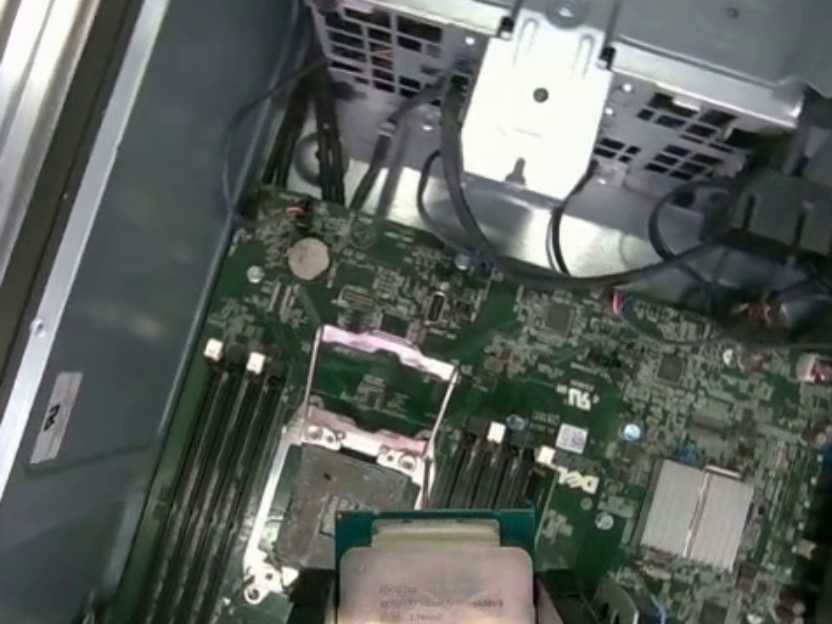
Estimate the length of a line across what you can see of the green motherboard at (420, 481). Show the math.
Actual size ≈ 30.1 cm
Edges: (174, 407), (781, 591)
Size in the image = √((781 - 174)² + (591 - 407)²) = 634 px
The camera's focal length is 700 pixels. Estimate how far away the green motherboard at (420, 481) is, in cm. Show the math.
Distance = focal length · actual size / size in the image = 700 · 30.1 / 634 = 33.2 cm
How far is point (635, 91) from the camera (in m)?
0.268
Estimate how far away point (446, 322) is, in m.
0.334
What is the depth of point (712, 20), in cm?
25.7
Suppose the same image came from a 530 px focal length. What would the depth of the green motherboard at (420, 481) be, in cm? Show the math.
Distance = focal length · actual size / size in the image = 530 · 30.1 / 634 = 25.2 cm
